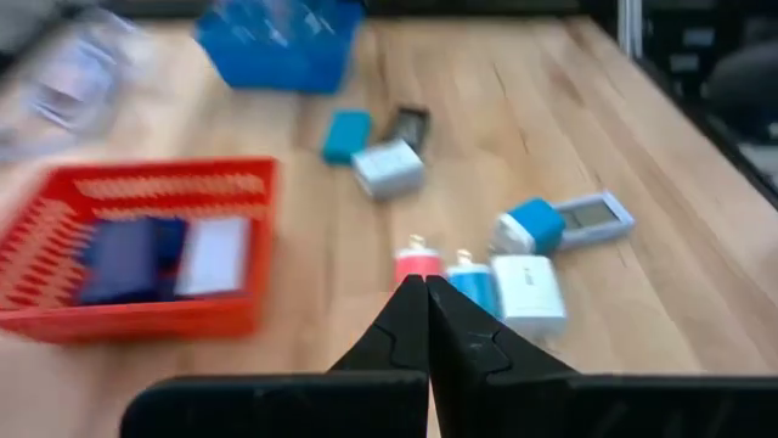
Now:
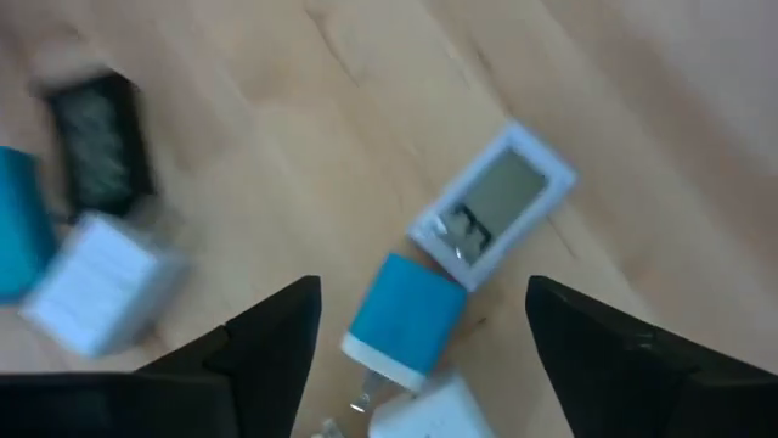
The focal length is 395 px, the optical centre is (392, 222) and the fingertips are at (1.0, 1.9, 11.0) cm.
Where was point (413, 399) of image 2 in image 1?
[524, 255]
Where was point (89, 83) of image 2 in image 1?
[417, 111]
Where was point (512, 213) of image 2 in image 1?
[595, 222]
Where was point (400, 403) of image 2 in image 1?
[514, 258]
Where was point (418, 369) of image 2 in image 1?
[534, 237]
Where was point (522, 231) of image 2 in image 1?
[599, 231]
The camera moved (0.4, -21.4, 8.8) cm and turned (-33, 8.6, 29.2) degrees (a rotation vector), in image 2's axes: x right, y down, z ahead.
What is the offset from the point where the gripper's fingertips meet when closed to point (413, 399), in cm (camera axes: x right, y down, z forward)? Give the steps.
Same point in image 1: (524, 255)
Lens distortion: small
Without the rotation = (524, 255) rotated by (33, -8.6, -29.2) degrees = (414, -44)
Disparity in y = -44 - 399 = -443 px
Pixels from centre = -44 - 222 = -266 px
Depth = (focal length * move down - pixels from centre * move ahead) / disparity = (395 * (-21.4) - (-266) * 8.8) / (-443) = (-8453 - (-2340.8)) / (-443) = -6112.2 / (-443) = 13.8 cm
Right of the camera = (x - centre x) * depth / focal length = (413 - 392) * 13.8 / 395 = 0.7 cm
Down from the camera = (y - centre y) * depth / focal length = (399 - 222) * 13.8 / 395 = 6.2 cm
From the fingertips = (right, down, depth) - fingertips = (0.7, 6.2, 13.8) - (1.0, 1.9, 11.0) = (-0.3, 4.3, 2.8) cm
If I closed now, would that point be between the fingertips? no
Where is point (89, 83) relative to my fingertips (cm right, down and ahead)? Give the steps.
Same point in image 1: (417, 111)
Lens distortion: small
Without the rotation = (417, 111) rotated by (33, -8.6, -29.2) degrees = (195, -197)
Disparity in y = -197 - 83 = -280 px
Pixels from centre = -197 - 222 = -419 px
Depth = (focal length * move down - pixels from centre * move ahead) / disparity = (395 * (-21.4) - (-419) * 8.8) / (-280) = (-8453 - (-3687.2)) / (-280) = -4765.8 / (-280) = 17.0 cm
Right of the camera ≈ -13.2 cm
Down from the camera ≈ -6.1 cm
From the fingertips = (right, down, depth) - fingertips = (-13.2, -6.1, 17.0) - (1.0, 1.9, 11.0) = (-14.2, -8.0, 6.0) cm
If I closed now, would that point be between the fingertips? no
